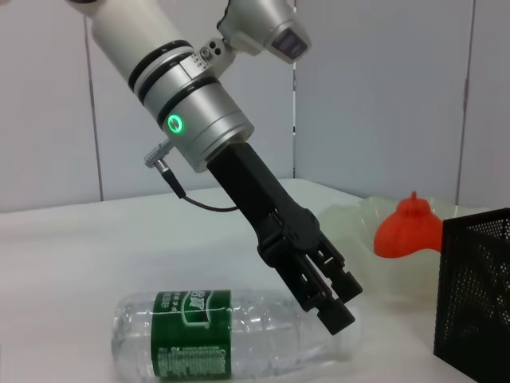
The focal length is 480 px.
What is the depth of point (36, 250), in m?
0.628
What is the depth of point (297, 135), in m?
1.029
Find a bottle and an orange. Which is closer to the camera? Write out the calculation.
Bottle: at (224, 344), depth ≈ 33.0 cm
Orange: at (410, 227), depth ≈ 52.2 cm
Depths: 33.0 < 52.2
Closer: bottle
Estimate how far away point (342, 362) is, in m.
0.371
